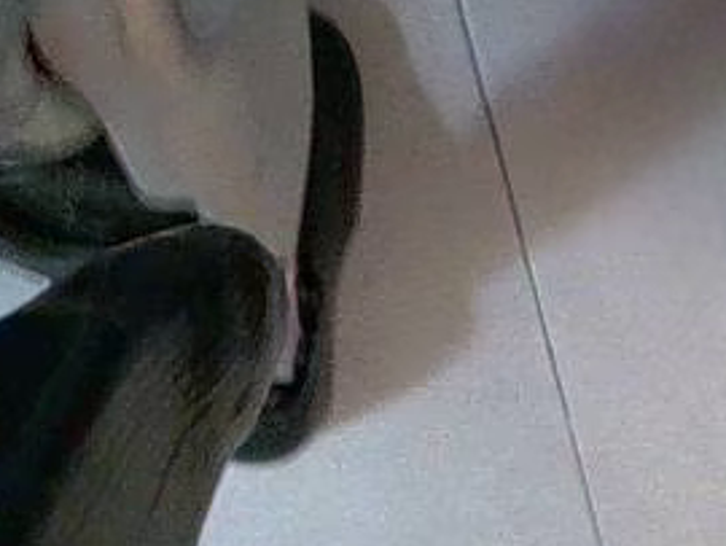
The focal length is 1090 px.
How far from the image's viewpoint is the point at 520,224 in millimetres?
556

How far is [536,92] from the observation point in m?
0.555

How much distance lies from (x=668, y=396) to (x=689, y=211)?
9.5 centimetres

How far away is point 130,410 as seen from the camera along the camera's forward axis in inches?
3.03

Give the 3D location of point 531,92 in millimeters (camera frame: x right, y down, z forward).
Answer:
(87, -93, 556)

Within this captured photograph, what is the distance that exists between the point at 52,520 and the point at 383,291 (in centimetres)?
50.1

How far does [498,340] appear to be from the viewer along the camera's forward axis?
0.556 m

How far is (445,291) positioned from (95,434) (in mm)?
493

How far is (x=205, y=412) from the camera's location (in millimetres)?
91

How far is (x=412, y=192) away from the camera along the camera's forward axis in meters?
0.567

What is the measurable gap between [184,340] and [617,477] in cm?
50.2

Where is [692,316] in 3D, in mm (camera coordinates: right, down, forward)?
(167, 23, 544)

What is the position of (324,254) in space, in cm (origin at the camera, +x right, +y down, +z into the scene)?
(-1.8, -1.0, 56.0)

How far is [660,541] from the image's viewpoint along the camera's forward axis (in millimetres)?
561

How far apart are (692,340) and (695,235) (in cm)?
5.4

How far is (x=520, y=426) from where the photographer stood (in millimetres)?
558

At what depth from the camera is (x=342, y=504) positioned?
573mm
